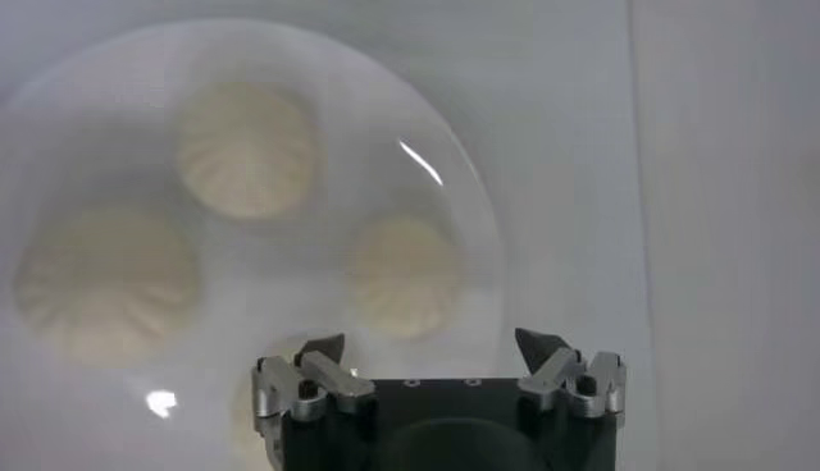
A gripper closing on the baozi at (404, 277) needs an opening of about 84 millimetres.
